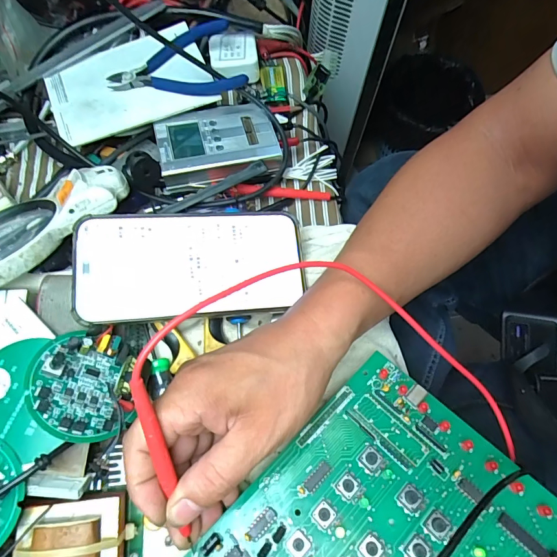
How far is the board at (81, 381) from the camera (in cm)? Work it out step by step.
Edge pixels: (75, 333), (75, 443)
Physical size across the line of sight ≈ 6.9 cm
Size in the image = 443 - 333 = 110 px
Focal length ≈ 390 px
Distance = focal length · physical size / size in the image = 390 · 6.9 / 110 = 24.5 cm
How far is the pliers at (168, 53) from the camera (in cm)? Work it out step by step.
Edge pixels: (107, 78), (247, 83)
Physical size across the line of sight ≈ 12.2 cm
Size in the image = √((247 - 107)² + (83 - 78)²) = 140 px
Distance = focal length · physical size / size in the image = 390 · 12.2 / 140 = 34.0 cm
